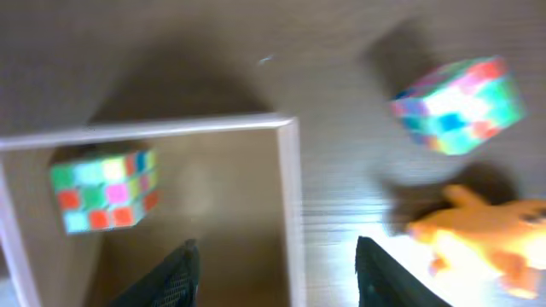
Which way would a fan aimed from the orange toy at the cube @ [105, 184] push the air, right or left as seen by the camera? -> Left.
If the orange toy is the target, which direction of camera turn would worsen the aim, left or right? -> Left.
When a scanner sweeps this picture from top to bottom, does it reach the orange toy later than the cube @ [105, 184]? -> Yes.
